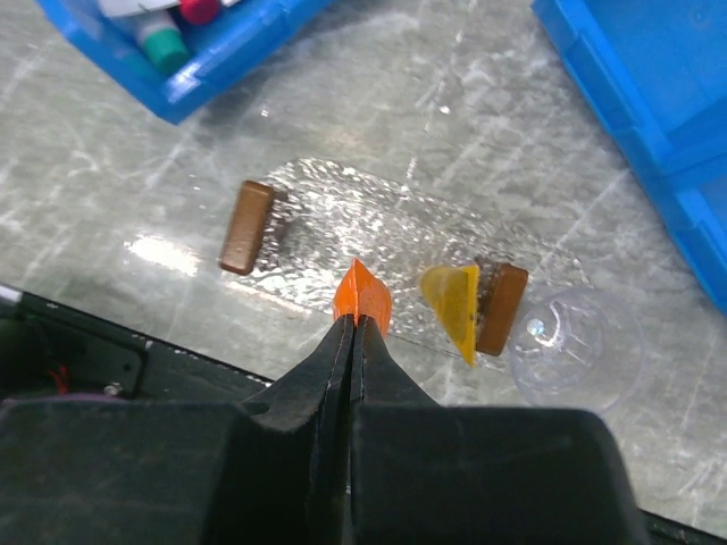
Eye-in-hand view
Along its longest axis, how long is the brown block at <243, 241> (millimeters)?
58 millimeters

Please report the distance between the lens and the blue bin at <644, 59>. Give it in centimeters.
34.1 centimeters

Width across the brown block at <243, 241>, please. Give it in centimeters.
2.1 centimeters

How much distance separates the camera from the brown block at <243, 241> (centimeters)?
28.2 centimeters

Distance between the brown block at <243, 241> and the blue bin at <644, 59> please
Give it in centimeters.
33.1 centimeters

